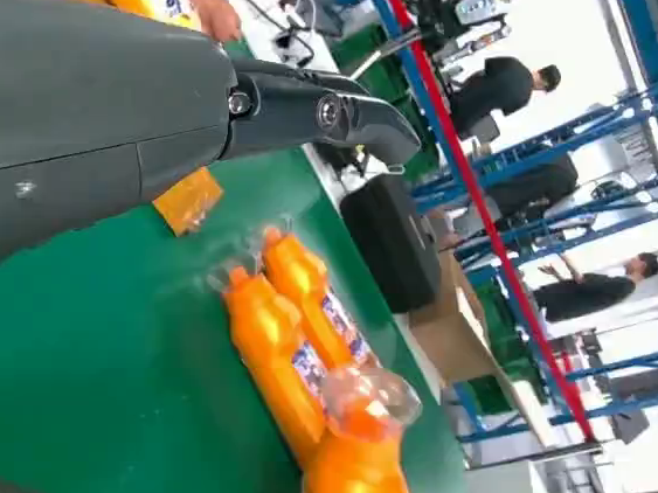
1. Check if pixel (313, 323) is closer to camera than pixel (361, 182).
Yes.
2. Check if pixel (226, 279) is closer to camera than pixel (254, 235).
Yes.
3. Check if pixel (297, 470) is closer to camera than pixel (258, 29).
Yes.
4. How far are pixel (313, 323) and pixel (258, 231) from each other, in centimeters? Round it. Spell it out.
Fourteen centimetres.
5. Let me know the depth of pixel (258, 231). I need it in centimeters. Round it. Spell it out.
Sixty centimetres.
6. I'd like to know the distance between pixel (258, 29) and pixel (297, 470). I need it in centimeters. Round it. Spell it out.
Sixty-seven centimetres.
